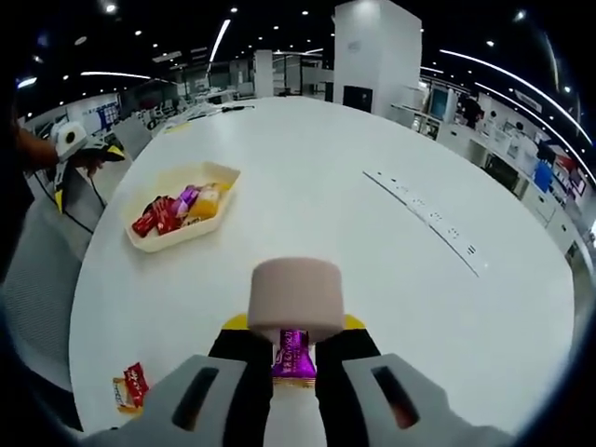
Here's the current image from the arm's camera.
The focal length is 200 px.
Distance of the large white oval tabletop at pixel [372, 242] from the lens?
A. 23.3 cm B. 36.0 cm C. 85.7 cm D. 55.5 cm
A
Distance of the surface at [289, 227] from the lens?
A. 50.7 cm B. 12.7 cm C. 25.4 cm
C
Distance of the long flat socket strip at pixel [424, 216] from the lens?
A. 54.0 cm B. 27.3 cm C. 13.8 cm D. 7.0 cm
B
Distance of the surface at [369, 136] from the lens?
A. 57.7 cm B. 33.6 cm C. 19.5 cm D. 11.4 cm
A
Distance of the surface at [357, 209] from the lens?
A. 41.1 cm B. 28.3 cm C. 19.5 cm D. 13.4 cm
B
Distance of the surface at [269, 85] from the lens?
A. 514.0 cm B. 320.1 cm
A
